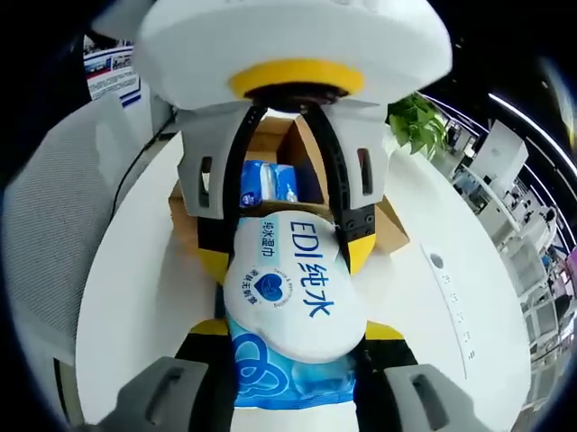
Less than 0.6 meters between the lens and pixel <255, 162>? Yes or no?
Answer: Yes
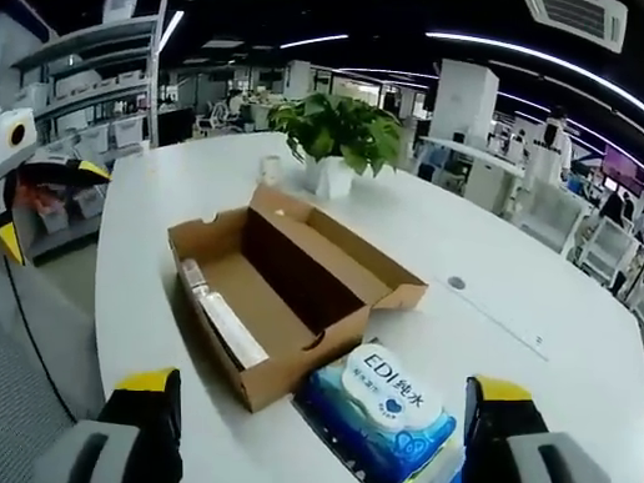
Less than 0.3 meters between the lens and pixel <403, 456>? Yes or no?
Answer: Yes
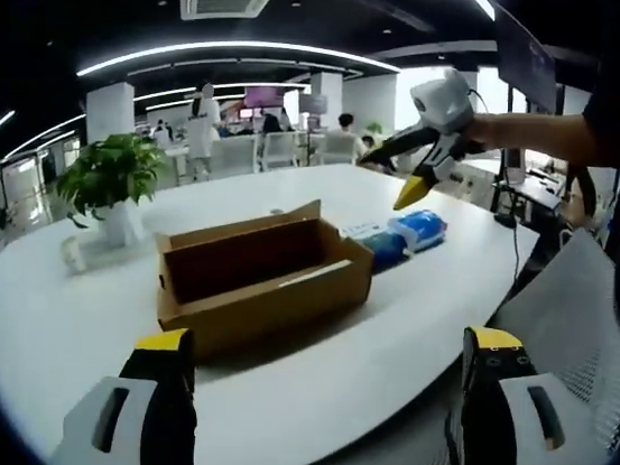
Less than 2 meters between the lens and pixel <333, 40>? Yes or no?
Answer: No
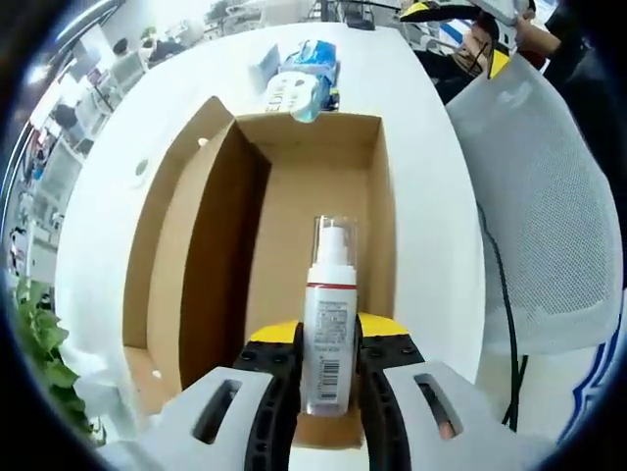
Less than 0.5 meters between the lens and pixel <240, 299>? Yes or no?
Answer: Yes
